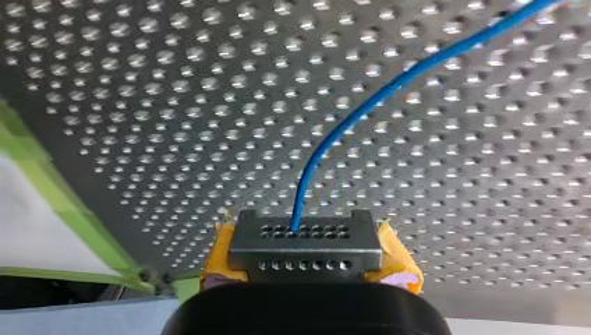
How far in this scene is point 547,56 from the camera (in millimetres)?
203

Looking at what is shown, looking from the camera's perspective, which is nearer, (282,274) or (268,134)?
(282,274)

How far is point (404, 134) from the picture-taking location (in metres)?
0.254

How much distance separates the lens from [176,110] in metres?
0.277

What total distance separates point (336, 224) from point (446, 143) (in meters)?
0.156

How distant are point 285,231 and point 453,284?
0.942 feet

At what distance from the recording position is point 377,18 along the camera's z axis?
0.206 m

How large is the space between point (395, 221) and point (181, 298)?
0.886ft

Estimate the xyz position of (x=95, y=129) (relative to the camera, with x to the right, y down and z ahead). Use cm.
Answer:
(-14.7, -3.7, 30.7)

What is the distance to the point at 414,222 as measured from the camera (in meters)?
0.312

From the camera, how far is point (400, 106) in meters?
0.240

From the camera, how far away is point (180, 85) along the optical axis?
0.261 m

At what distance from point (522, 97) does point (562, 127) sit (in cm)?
3.2

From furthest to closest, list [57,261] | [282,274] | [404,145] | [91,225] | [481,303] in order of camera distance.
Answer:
[57,261] → [91,225] → [481,303] → [404,145] → [282,274]

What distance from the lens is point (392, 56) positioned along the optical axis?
0.219 metres

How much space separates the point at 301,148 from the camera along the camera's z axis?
279 mm

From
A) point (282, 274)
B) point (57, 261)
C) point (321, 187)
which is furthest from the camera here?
point (57, 261)

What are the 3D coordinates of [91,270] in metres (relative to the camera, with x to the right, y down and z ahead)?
(-0.243, 0.107, 0.497)

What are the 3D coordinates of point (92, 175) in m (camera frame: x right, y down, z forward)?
(-0.170, -0.003, 0.351)

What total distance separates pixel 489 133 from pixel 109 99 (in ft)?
0.792

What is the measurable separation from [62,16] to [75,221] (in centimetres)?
23.4

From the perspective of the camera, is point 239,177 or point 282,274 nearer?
point 282,274

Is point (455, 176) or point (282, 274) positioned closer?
point (282, 274)
